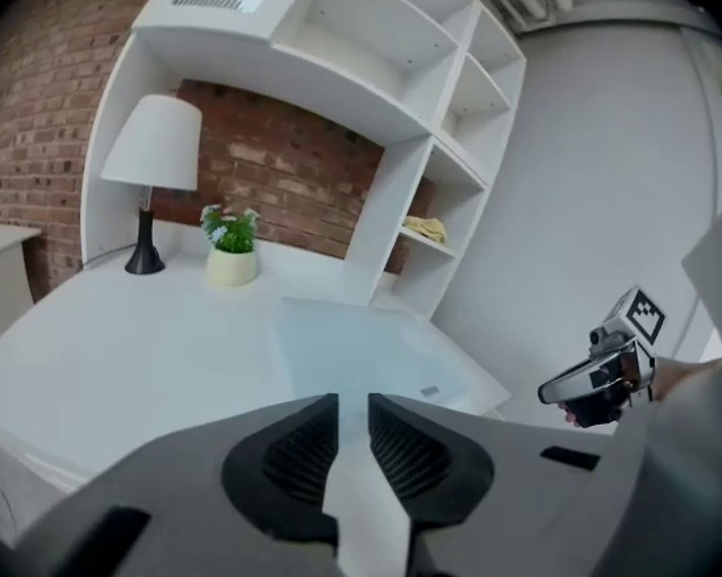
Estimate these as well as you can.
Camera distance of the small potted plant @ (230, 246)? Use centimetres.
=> About 38 centimetres.
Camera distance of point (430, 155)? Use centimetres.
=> About 50 centimetres.
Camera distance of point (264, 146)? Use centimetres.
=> About 51 centimetres.
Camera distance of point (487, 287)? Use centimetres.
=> About 83 centimetres.
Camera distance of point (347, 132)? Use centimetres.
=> About 59 centimetres.
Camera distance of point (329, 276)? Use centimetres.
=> About 70 centimetres.
